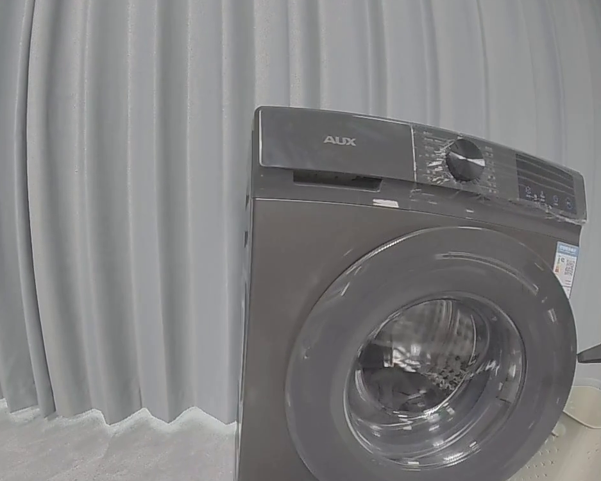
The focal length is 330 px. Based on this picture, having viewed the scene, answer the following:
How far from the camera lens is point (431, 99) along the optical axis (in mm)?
1040

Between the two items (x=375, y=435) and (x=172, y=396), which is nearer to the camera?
(x=375, y=435)

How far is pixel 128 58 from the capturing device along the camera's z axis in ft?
2.903

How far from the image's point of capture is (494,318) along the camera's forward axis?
543 millimetres

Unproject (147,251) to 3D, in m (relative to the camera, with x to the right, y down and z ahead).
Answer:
(-0.442, 0.019, 0.915)

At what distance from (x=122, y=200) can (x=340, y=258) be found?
2.433 feet

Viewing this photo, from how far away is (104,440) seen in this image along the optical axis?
2.595 feet

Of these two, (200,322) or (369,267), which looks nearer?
(369,267)

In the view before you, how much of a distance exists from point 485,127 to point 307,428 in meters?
1.105

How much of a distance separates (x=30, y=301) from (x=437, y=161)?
107.7 cm

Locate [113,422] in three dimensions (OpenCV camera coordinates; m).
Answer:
(-0.619, 0.601, 0.884)

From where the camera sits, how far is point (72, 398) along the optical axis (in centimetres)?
86.0

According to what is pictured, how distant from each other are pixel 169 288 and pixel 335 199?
2.193 ft

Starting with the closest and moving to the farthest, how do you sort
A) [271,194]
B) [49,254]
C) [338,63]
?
1. [271,194]
2. [49,254]
3. [338,63]

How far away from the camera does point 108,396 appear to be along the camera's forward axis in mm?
880

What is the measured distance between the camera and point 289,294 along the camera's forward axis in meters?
0.472

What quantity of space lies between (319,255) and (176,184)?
634mm

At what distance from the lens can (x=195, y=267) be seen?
0.967 metres

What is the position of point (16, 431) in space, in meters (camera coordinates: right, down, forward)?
(-0.936, 0.602, 0.714)

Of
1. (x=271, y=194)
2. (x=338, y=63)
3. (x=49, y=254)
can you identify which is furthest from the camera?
(x=338, y=63)

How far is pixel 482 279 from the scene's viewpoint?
20.96 inches

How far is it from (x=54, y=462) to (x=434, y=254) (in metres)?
1.090

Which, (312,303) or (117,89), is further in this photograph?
(117,89)
